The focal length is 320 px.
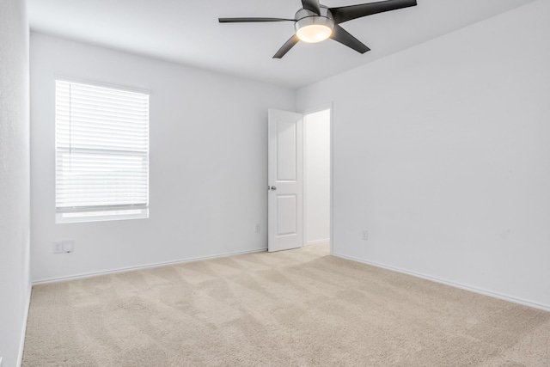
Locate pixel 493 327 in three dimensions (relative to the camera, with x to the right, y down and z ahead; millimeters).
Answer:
(1558, 1028, 2273)

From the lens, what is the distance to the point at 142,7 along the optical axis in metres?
2.68

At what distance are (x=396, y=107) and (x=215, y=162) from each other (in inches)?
94.2

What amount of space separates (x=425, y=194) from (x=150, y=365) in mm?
2973

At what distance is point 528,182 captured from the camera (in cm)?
267

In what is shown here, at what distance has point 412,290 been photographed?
120 inches

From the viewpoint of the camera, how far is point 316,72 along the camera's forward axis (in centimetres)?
434

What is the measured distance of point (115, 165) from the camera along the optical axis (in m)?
3.63

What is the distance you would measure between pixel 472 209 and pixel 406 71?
1.66 metres

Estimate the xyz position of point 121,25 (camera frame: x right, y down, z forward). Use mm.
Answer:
(-1440, -1484, 2996)

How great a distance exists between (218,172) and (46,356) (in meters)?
2.81

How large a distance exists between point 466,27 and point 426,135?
1.06 metres

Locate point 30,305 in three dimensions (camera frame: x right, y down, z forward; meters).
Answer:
(-2.02, 1.01, 2.63)

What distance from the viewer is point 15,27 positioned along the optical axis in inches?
66.3

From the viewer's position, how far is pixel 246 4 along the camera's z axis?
8.65ft

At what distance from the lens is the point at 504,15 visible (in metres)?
2.81

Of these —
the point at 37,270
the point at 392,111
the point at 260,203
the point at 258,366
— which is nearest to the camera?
the point at 258,366

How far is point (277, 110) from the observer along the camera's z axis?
475cm

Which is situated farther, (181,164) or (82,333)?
(181,164)

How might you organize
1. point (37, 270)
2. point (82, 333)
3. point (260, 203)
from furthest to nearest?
point (260, 203) > point (37, 270) > point (82, 333)

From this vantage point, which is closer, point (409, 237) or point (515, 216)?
point (515, 216)

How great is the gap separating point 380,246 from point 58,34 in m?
4.18

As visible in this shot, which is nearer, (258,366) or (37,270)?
(258,366)
